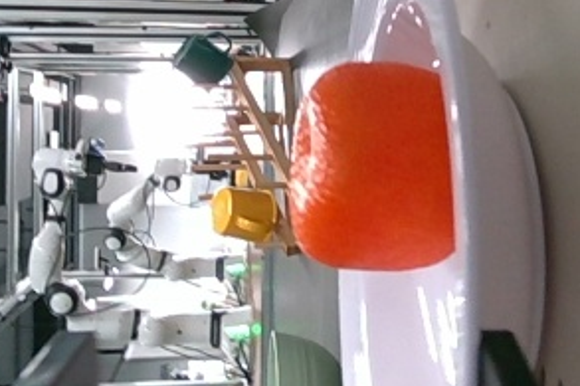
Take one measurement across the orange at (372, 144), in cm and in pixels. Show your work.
True span: about 5.5 cm
Opposite edges: (372, 64), (372, 268)
Apparent span = 268 - 64 = 204 px
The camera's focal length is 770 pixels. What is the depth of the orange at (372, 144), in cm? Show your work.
Distance = focal length * true span / apparent span = 770 * 5.5 / 204 = 20.8 cm
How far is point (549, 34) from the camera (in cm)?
19.7
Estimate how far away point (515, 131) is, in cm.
19.3
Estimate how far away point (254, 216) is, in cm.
101.5
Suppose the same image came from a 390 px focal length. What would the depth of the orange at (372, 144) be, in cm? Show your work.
Distance = focal length * true span / apparent span = 390 * 5.5 / 204 = 10.5 cm
